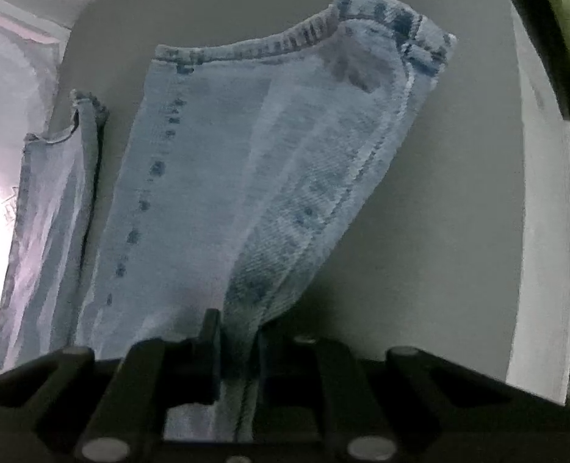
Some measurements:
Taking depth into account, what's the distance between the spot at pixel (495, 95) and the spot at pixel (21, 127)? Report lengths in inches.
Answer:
27.8
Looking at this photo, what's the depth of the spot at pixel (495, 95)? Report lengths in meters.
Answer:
0.179
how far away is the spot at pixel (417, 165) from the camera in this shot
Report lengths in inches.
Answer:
7.8
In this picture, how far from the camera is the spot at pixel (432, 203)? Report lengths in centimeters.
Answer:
19.0
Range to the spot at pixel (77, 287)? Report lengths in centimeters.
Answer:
41.1
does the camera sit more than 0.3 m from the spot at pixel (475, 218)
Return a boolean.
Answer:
False
